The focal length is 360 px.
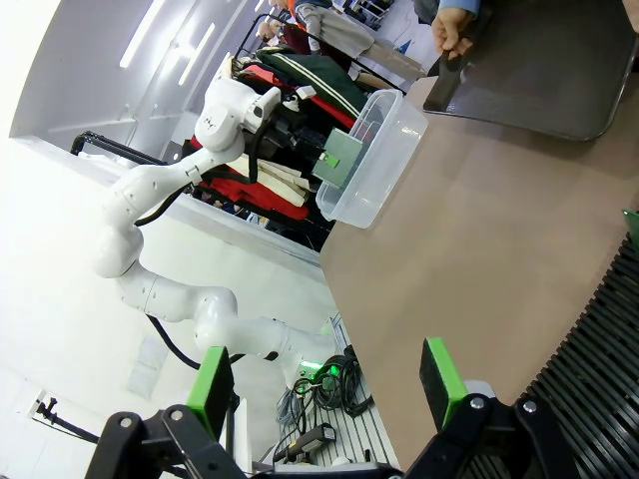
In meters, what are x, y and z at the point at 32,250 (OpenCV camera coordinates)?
(-1.774, 0.021, 1.719)

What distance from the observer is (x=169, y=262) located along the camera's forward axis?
191.9 cm

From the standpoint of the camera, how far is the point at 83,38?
68.99 inches

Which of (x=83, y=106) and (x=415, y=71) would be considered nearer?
(x=83, y=106)

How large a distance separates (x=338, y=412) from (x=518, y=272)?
63.2 centimetres

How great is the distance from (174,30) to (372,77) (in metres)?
2.311

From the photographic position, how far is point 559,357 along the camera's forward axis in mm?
272

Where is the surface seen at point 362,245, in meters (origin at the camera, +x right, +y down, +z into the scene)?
(0.097, -0.004, 0.820)

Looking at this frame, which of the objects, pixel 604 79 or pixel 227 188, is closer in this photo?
pixel 604 79

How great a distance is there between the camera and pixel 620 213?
10.72 inches

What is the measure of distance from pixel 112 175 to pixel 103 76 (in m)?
1.253

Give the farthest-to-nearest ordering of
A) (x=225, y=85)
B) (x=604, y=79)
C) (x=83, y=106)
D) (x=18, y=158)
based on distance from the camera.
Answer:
(x=83, y=106) → (x=18, y=158) → (x=225, y=85) → (x=604, y=79)

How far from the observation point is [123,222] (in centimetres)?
77.4

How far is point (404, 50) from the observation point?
3.704m

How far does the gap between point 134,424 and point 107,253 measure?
2.728ft

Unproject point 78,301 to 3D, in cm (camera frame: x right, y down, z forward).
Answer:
(-151.0, 33.8, 188.0)

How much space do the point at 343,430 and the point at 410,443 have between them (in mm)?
430

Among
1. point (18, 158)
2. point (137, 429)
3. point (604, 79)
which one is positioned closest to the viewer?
point (137, 429)

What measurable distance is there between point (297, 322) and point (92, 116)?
2.500 metres

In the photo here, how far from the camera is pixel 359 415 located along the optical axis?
773mm

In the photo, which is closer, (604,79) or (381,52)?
(604,79)

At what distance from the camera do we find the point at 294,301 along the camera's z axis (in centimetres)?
210.8

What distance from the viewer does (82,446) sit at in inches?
78.36
